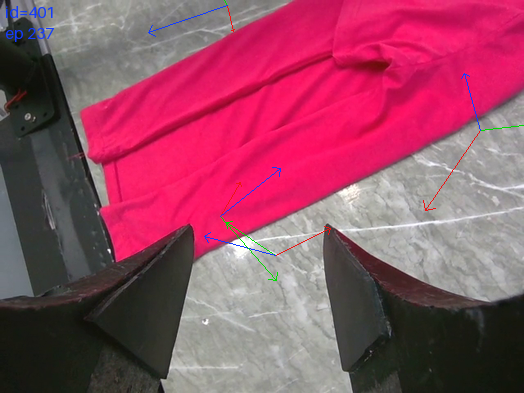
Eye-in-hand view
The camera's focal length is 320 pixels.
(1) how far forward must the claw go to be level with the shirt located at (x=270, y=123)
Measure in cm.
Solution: Roughly 21.5cm.
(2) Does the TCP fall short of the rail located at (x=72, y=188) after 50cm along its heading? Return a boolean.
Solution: False
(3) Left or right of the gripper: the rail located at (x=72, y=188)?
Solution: Left.
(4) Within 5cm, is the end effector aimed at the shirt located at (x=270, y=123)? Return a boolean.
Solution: False
